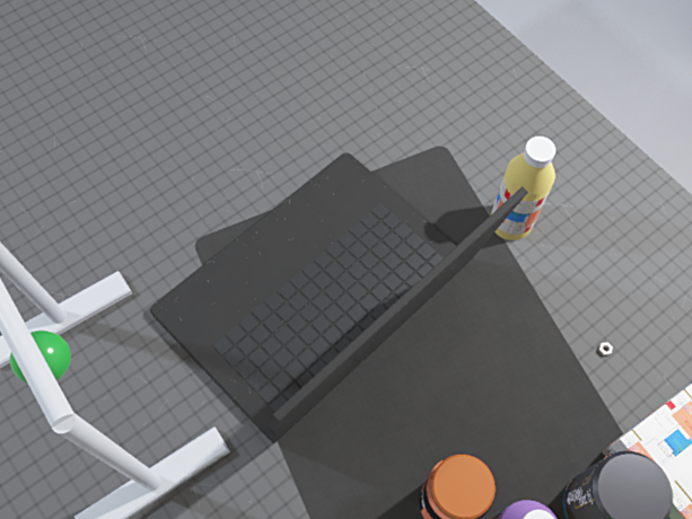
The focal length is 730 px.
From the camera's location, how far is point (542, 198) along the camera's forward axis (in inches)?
31.40

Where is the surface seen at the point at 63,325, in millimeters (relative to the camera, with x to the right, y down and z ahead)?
(-312, 74, 819)

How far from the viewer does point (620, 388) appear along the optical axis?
2.604ft

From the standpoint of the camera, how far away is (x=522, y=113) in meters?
0.96

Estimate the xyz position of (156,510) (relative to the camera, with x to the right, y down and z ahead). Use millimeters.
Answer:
(-193, 256, 741)

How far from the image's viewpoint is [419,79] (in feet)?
3.24

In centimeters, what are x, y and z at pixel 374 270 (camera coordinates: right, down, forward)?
(3.3, 1.3, 84.6)

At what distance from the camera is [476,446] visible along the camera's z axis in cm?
76.6

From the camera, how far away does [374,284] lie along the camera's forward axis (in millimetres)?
838

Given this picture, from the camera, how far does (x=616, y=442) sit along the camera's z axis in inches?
28.31

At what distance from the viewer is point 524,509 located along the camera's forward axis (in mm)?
637

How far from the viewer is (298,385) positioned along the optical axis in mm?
786
